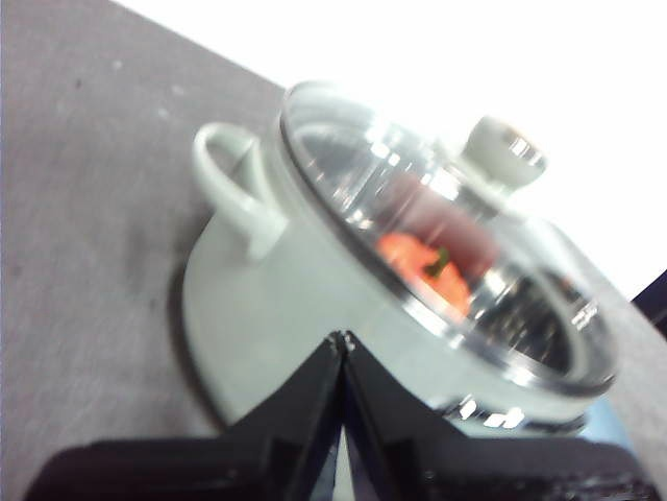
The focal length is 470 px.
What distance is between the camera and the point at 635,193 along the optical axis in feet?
3.977

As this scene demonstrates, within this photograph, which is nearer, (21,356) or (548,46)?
(21,356)

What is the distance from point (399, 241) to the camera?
1.064 ft

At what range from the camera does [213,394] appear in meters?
0.251

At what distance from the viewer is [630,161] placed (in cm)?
113.1

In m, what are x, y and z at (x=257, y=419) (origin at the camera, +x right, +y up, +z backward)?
(-0.015, -0.030, -0.085)

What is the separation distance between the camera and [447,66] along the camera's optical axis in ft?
2.823

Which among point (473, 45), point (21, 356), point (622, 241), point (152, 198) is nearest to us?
point (21, 356)

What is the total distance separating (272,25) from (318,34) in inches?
2.94

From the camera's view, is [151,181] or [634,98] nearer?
[151,181]

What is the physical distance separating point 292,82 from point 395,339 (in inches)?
27.25

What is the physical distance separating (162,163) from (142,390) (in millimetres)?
233

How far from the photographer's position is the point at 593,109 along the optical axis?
0.998m

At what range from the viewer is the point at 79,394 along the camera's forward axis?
0.230 metres

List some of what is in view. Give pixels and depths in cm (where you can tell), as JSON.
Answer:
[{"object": "pumpkin", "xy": [426, 266], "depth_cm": 31.8}, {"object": "lid", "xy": [438, 240]}]

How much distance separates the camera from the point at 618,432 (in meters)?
0.502

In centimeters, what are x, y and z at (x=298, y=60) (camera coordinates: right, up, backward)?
(-7.0, 31.2, -77.4)

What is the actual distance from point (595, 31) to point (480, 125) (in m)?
0.804
